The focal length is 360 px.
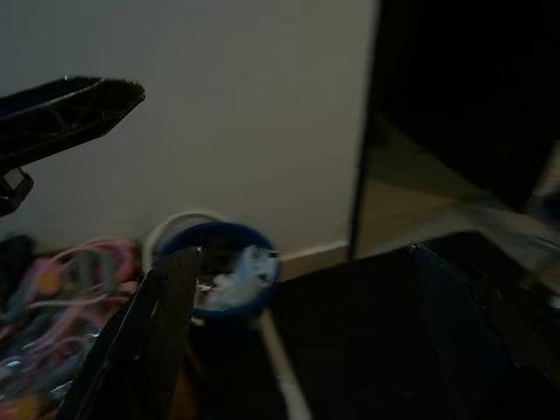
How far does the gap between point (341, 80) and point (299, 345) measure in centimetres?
67.5

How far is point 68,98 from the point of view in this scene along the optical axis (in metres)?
0.173

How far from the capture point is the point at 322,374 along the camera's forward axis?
2.864 feet

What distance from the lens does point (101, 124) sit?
0.625 ft

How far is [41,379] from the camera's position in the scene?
0.619 meters

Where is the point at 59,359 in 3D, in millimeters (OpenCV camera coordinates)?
(-405, 282, 651)

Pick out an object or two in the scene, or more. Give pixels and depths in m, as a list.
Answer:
- rubbish bin (224, 271): 0.899 m

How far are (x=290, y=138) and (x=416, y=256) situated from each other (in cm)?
79.2

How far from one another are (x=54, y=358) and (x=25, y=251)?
0.825 feet

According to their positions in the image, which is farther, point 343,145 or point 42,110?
point 343,145

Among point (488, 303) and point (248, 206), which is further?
point (248, 206)

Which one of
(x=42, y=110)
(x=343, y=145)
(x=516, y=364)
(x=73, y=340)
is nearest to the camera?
(x=516, y=364)

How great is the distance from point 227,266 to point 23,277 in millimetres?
428

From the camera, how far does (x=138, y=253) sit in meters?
0.847

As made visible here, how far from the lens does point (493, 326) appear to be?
0.237 feet

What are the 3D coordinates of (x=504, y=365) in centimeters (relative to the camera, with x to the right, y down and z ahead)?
(4.3, 3.1, 6.8)

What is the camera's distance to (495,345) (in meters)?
0.071

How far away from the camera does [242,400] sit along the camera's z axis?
834 mm
